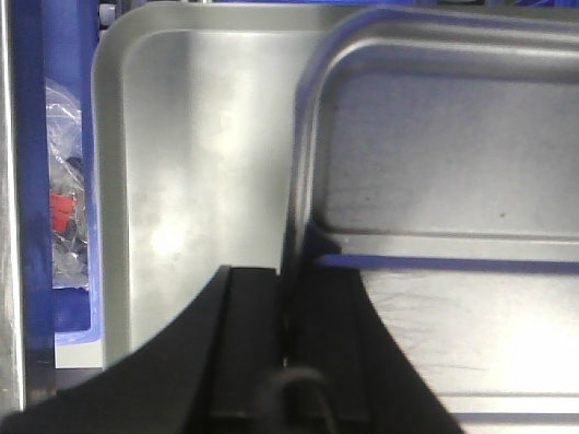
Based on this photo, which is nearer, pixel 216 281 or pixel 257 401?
pixel 257 401

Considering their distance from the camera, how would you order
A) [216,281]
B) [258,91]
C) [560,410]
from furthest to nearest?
1. [258,91]
2. [560,410]
3. [216,281]

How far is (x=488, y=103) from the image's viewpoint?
12.4cm

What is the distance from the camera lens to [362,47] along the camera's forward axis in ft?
0.37

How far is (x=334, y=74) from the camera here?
11.6cm

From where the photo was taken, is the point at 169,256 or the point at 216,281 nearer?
the point at 216,281

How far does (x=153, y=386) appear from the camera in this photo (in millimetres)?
70

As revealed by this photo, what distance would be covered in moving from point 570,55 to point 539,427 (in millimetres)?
100

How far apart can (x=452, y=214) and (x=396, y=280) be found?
2.1 centimetres

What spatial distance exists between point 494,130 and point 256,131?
148 mm

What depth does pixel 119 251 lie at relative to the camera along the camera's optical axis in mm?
265

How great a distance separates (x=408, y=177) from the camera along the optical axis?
12.6 centimetres

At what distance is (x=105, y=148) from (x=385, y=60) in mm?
183

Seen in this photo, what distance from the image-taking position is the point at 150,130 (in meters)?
0.26

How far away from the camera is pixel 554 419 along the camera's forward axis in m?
0.15

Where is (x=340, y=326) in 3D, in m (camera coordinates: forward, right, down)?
(0.094, 0.009, 0.019)

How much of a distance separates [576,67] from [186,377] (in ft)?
0.35

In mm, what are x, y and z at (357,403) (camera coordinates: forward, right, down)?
(75, 9, 25)

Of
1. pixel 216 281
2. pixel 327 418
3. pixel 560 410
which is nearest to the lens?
pixel 327 418

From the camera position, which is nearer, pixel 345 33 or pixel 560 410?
pixel 345 33

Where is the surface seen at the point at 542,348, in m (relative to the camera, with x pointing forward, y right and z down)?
(0.144, 0.065, 0.034)

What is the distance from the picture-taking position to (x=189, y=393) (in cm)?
6.8
